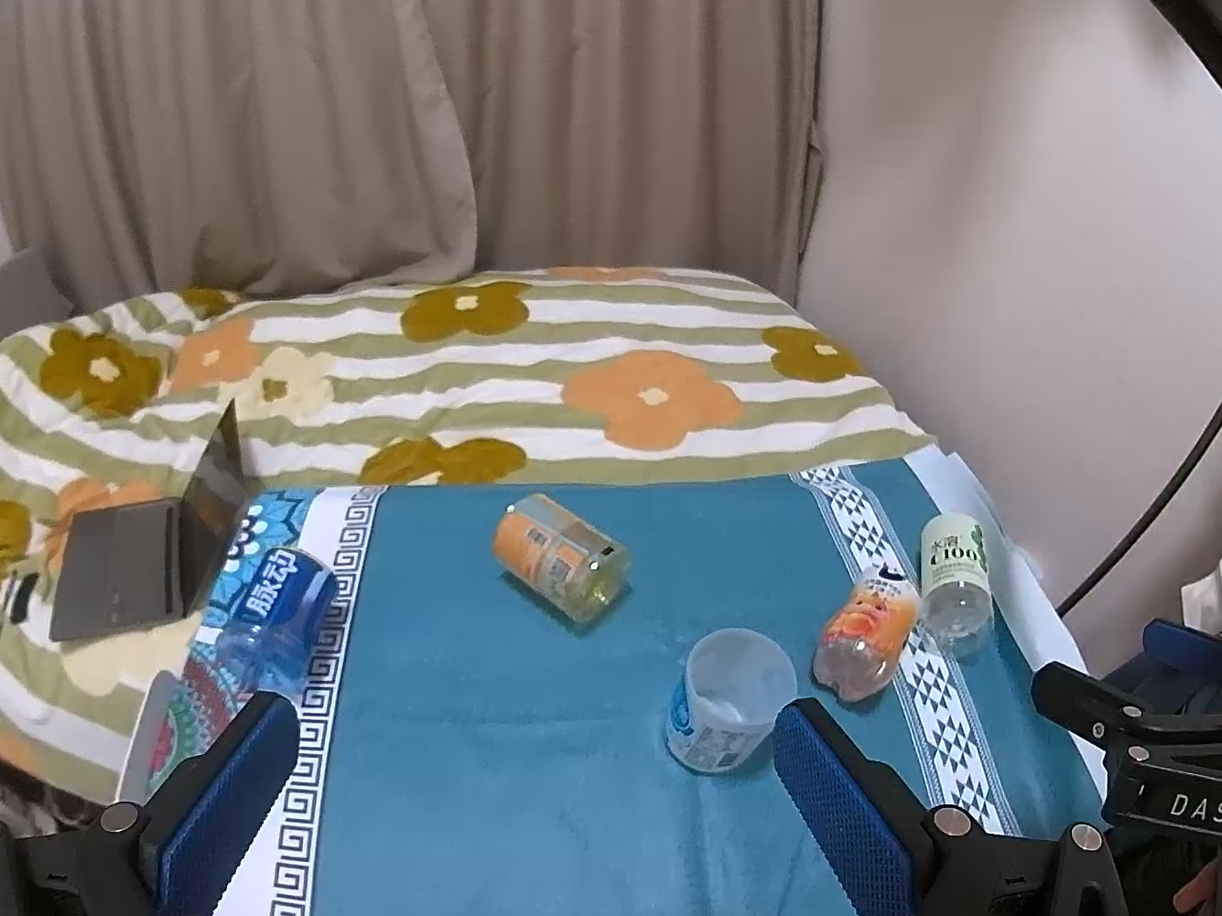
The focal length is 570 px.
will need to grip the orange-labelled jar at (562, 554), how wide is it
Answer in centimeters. My estimate is 5.8 cm.
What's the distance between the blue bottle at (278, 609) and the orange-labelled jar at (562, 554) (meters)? Roughly 0.184 m.
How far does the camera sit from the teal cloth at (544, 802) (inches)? Roughly 11.8 in from the viewpoint.
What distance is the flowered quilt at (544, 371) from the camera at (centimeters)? Its depth is about 93.5 cm.
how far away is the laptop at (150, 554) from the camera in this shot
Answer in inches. Estimated at 26.8 in.
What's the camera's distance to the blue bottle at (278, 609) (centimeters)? Close to 32.5 cm.
